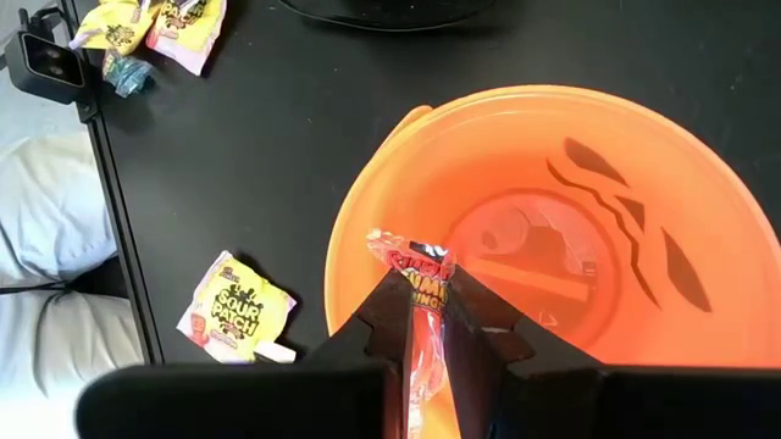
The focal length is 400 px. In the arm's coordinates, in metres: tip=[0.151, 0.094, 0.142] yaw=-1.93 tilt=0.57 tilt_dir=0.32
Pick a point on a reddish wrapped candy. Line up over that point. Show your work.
Reddish wrapped candy: at (419, 271)
Where the gripper would land: (494, 263)
Gap right in the image ≈ 0.000 m
Gap up in the image ≈ 0.004 m
Image right, in the arm's axes = (cos(yaw), sin(yaw)) = (cos(-1.93), sin(-1.93)) = (-0.352, -0.936)
Image up, in the arm's axes = (-sin(yaw), cos(yaw)) = (0.936, -0.352)
Move = gap right × image right + gap up × image up = 0.000 × (-0.352, -0.936) + 0.004 × (0.936, -0.352) = (0.004, -0.001) m
Target = tip + move = (0.151, 0.094) + (0.004, -0.001) = (0.155, 0.093) m
Distance to move = √(0.004² + (-0.001)²) = 0.004 m
Lined up before moving (within 0.02 m)? 0.004 < 0.02, so yes
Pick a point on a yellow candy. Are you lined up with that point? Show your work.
Yellow candy: at (238, 309)
Where the gripper would land: (494, 263)
Gap right in the image ≈ -0.180 m
Gap up in the image ≈ -0.036 m
Image right, in the arm's axes = (cos(yaw), sin(yaw)) = (cos(-1.93), sin(-1.93)) = (-0.352, -0.936)
Image up, in the arm's axes = (-sin(yaw), cos(yaw)) = (0.936, -0.352)
Move = gap right × image right + gap up × image up = -0.180 × (-0.352, -0.936) + (-0.036) × (0.936, -0.352) = (0.030, 0.181) m
Target = tip + move = (0.151, 0.094) + (0.030, 0.181) = (0.181, 0.275) m
Distance to move = √(0.030² + 0.181²) = 0.183 m
Lined up (within 0.02 m)? 0.183 ≥ 0.02, so no
